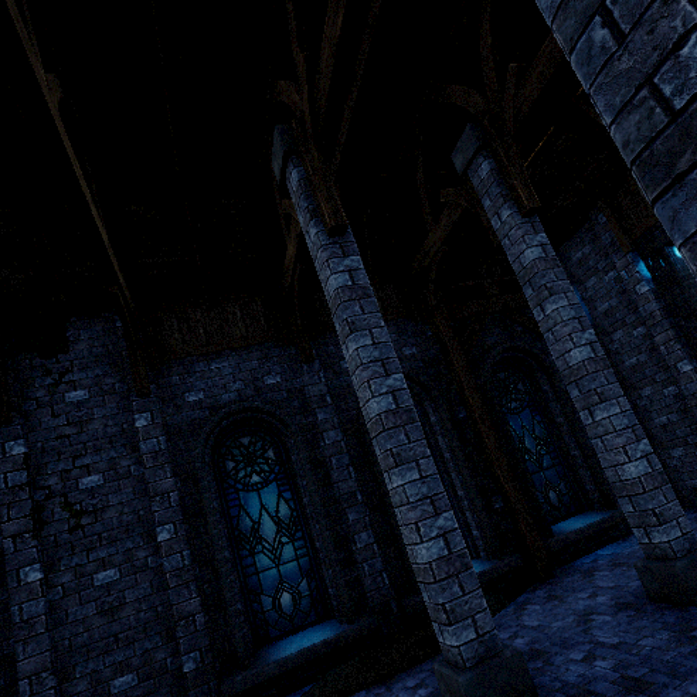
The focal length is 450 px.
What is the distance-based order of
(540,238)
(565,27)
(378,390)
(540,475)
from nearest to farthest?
(565,27)
(378,390)
(540,238)
(540,475)

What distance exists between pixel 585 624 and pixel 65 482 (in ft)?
25.9

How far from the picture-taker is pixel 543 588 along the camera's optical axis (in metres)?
7.51

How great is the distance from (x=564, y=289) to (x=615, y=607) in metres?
4.40

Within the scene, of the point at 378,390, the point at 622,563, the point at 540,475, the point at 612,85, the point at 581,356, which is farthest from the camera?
the point at 540,475

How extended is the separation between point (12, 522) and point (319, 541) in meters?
4.65

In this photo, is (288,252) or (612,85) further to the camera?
(288,252)

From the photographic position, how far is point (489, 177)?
7147 mm

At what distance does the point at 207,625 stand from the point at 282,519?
2.01 metres

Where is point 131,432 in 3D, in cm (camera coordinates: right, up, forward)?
(-368, -147, 784)

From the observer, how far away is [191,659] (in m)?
6.56

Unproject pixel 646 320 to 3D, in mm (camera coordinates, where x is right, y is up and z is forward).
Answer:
(6752, 591, 9966)

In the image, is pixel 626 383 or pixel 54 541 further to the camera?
pixel 626 383

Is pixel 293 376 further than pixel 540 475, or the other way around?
pixel 540 475

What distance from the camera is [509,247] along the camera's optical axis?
6.98 meters

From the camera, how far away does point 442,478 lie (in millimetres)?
9129

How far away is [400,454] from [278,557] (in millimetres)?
4334

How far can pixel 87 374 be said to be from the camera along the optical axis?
8098mm

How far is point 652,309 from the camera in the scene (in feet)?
32.2

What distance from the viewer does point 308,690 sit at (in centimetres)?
635

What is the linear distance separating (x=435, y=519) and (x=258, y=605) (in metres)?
4.55

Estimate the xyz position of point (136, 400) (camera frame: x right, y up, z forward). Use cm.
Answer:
(-365, -94, 803)

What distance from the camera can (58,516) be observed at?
7082mm
